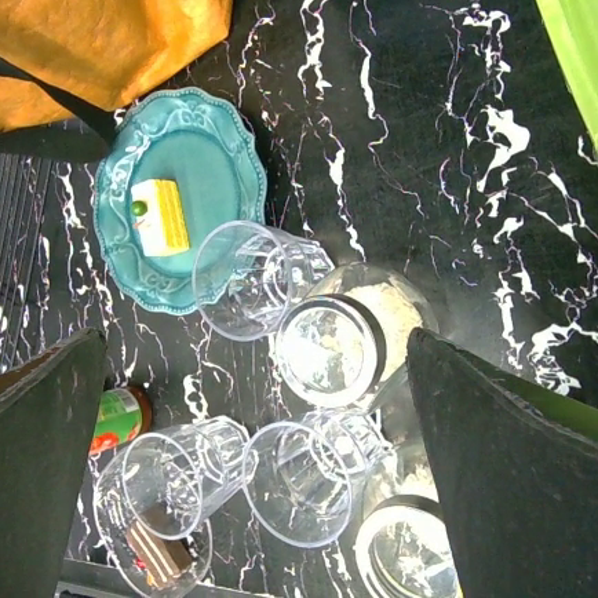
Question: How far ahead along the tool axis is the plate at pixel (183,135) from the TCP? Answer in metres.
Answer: 0.338 metres

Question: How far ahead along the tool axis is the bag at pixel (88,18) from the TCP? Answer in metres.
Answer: 0.346 metres

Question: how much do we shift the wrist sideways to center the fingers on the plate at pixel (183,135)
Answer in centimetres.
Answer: 7.1 centimetres to the left

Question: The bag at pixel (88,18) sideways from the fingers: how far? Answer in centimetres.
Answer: 13.6 centimetres to the left

